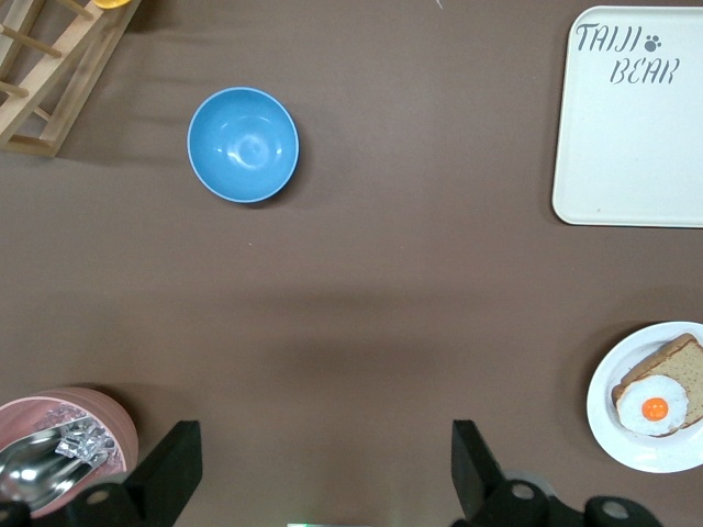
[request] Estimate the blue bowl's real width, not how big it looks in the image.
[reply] 13.5 centimetres.
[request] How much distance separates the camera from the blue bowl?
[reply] 54.3 centimetres.
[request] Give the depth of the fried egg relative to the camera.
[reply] 57.3 centimetres.
